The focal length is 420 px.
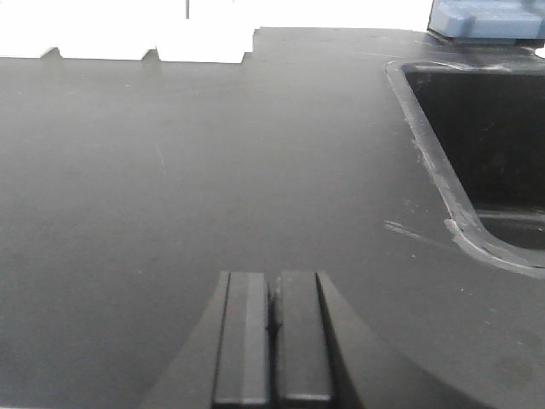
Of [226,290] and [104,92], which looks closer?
[226,290]

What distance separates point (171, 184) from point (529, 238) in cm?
68.6

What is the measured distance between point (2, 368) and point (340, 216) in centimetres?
25.1

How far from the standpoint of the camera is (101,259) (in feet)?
1.02

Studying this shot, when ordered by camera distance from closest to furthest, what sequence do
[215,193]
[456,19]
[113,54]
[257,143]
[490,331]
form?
[490,331], [215,193], [257,143], [113,54], [456,19]

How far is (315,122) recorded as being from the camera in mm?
505

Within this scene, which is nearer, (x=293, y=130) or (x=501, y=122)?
(x=293, y=130)

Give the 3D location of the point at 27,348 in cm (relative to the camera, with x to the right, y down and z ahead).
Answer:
(-14.3, 9.2, 24.8)

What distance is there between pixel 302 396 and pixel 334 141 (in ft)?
1.32

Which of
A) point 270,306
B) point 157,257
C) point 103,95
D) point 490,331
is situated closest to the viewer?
point 270,306

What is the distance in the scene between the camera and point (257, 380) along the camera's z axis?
3.13 inches

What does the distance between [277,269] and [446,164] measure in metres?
0.22

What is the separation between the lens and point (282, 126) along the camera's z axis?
494 millimetres

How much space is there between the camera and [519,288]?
29.0cm

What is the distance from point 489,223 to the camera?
80.4cm

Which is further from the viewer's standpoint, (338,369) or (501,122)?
(501,122)

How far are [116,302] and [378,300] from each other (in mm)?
173

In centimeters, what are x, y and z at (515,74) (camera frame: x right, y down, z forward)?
(38.4, -18.4, 67.0)

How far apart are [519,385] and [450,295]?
0.07m

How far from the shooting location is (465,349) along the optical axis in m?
0.25

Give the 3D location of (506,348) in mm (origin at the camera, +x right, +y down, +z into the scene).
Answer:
(139, 94, 252)

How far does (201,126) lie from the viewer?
1.608 feet

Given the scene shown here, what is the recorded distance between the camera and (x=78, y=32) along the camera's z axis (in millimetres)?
616
